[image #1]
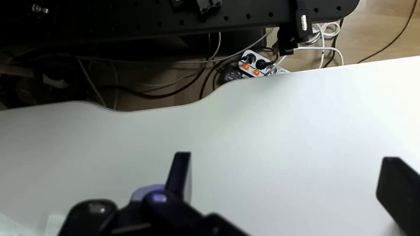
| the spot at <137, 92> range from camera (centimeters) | 132.9 |
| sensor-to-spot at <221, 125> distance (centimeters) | 57.8 |
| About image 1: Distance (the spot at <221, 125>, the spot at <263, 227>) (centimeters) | 19.0 |
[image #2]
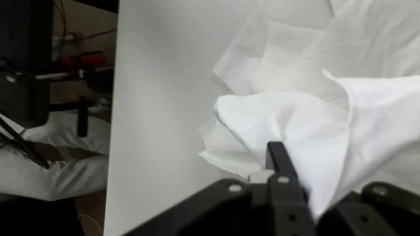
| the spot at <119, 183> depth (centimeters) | 61.4 |
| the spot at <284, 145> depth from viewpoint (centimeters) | 16.0 |
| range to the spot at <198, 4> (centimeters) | 46.7 |
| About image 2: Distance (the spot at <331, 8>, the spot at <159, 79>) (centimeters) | 26.2 |
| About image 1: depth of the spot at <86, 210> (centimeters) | 10.5 |
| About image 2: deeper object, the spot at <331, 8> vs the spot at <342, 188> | spot at <331, 8> |
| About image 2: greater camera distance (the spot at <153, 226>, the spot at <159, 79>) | spot at <159, 79> |
